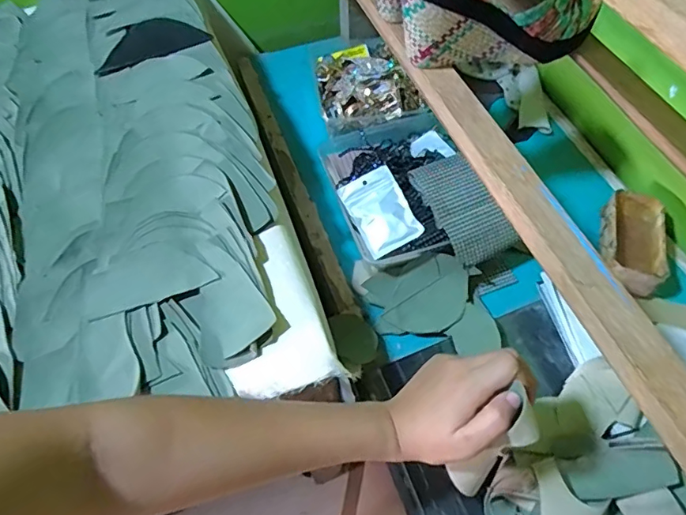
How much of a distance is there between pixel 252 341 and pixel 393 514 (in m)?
0.682

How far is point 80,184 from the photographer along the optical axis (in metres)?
0.548

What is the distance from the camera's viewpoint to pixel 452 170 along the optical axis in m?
0.586

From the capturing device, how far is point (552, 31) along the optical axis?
0.431 metres

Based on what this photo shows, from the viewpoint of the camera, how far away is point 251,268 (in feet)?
1.550

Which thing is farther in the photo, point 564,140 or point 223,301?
point 564,140

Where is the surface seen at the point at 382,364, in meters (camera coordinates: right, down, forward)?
(0.047, 0.118, 0.576)

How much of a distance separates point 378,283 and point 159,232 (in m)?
0.244

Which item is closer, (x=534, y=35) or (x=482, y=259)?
(x=534, y=35)

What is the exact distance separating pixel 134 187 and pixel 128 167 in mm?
34

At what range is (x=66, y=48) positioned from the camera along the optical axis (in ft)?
2.162

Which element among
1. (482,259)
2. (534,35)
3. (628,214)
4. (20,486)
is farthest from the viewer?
(628,214)

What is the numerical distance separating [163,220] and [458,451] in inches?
13.41

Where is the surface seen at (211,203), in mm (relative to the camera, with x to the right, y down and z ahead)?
(-129, -56, 509)

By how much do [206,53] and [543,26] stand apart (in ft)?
1.323

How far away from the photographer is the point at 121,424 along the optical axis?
296 mm

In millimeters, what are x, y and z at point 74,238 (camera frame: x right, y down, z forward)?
(-259, -20, 510)

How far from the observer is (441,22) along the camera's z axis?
0.404 metres

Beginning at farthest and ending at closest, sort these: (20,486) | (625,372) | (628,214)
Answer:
(628,214) → (625,372) → (20,486)

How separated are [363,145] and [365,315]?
234 mm

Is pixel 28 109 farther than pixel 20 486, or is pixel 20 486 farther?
pixel 28 109

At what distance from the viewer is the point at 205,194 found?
0.512 meters

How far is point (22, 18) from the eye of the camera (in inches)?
27.22
